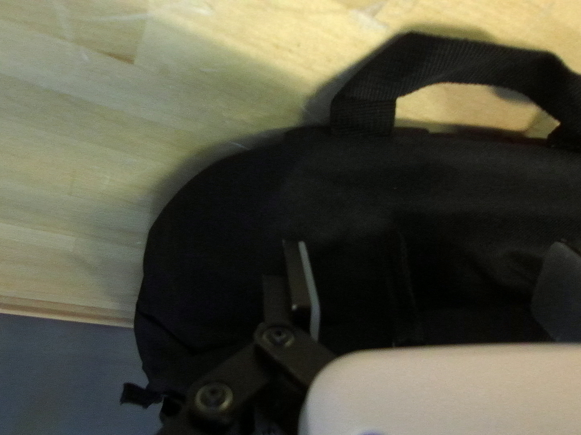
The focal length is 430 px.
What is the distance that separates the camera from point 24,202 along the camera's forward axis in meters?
0.24

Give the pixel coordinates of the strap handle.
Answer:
(473,60)

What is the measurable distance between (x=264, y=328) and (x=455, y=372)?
47 mm

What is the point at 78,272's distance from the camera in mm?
340

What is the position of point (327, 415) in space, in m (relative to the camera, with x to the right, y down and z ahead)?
(0.006, 0.033, 0.072)

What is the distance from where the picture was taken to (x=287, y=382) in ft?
0.32

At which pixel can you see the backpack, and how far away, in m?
(320,193), 0.182 m

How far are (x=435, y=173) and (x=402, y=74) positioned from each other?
47mm

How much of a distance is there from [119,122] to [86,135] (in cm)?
2.0

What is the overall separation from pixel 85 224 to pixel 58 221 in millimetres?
16

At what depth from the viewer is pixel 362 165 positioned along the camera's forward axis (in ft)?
0.60

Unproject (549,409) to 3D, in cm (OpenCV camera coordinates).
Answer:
(4.2, 3.1, 7.3)

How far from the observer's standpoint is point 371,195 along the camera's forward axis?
0.599 ft

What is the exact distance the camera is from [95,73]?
15.9 cm

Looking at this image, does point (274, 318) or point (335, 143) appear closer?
point (274, 318)

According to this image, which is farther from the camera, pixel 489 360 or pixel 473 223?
pixel 473 223

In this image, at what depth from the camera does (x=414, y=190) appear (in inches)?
7.17

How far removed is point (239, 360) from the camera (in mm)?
105

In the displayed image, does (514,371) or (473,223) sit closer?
(514,371)
